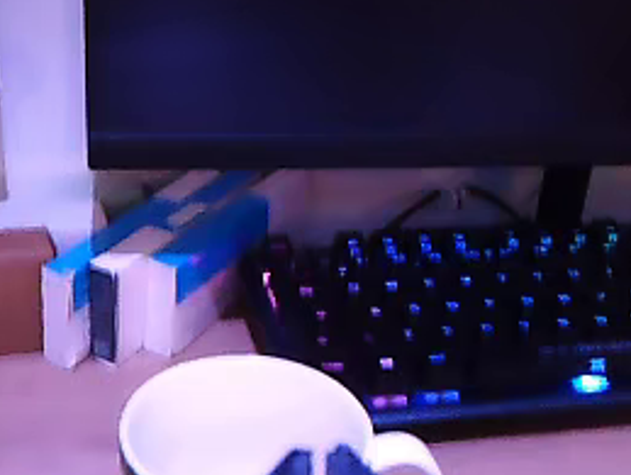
From the look of it, point 430,59 is 47 cm from the camera.
The camera is separated from the cup at pixel 242,437 by 39 cm.
The segment joining point 522,205 and the cup at pixel 242,437 has a length of 32 cm.
The 3D distance between point 466,115 and point 291,127 comes to 8 cm.
From the lens, point 602,215 is about 67 cm away.
